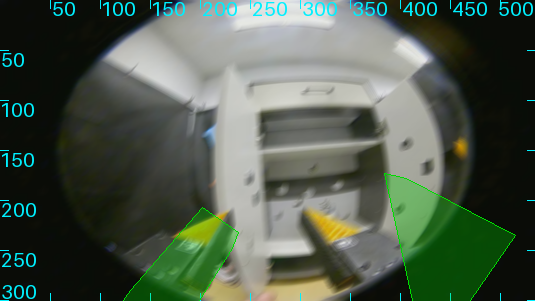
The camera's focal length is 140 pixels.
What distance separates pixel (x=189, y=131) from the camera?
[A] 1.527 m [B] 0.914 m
B
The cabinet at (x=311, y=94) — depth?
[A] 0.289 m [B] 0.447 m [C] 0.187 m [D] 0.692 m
B
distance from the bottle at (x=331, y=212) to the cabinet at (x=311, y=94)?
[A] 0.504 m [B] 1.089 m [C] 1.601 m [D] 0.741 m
A
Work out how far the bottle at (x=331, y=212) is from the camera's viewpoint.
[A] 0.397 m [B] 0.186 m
A
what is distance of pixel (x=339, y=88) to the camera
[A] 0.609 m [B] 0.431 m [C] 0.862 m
B
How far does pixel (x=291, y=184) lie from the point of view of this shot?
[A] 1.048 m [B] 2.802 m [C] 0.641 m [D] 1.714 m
C
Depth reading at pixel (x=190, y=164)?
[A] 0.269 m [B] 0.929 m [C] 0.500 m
B
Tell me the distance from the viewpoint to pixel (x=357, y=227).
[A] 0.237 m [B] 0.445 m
B
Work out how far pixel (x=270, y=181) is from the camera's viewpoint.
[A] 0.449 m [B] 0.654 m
B
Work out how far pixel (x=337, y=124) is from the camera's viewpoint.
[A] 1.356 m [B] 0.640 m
B
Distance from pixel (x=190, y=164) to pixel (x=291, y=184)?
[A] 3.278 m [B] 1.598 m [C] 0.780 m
C
